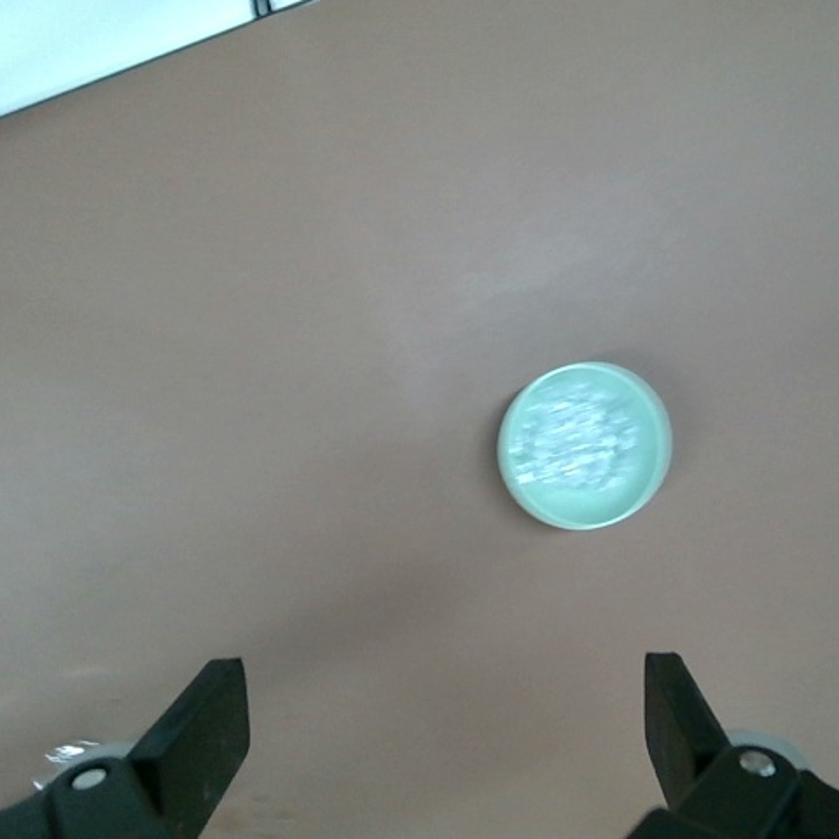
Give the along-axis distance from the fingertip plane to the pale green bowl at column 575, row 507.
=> 40.5 cm
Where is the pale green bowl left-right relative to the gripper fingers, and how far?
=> 8.6 cm right
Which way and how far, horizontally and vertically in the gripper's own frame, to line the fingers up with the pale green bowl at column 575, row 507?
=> 8.6 cm right; 6.0 cm down
